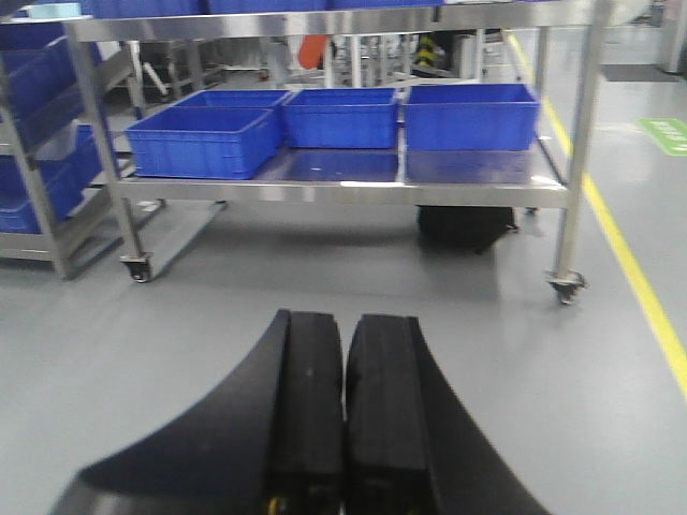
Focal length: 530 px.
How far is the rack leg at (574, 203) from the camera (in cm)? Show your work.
Real size ≈ 81.4 cm
Edges: (565, 304), (591, 26)
Size in the image = √((591 − 565)² + (304 − 26)²) = 279 px
Depth = focal length × real size / size in the image = 530 × 81.4 / 279 = 154.6 cm
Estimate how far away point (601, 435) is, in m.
1.223
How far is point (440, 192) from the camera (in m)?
1.631
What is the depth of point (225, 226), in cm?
233.3
